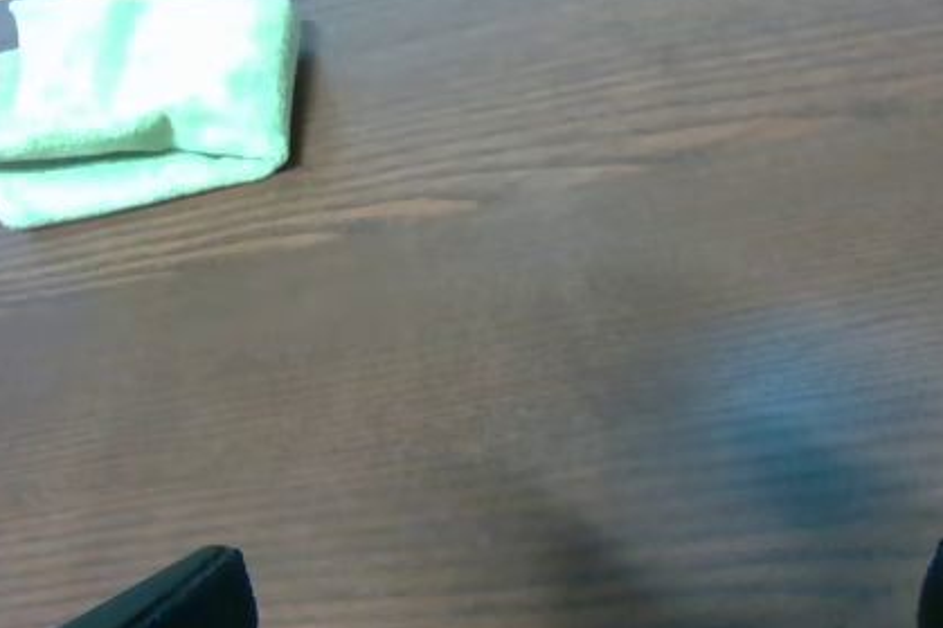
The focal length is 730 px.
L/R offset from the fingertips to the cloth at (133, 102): left: 21 cm
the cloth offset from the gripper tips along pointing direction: 28 cm
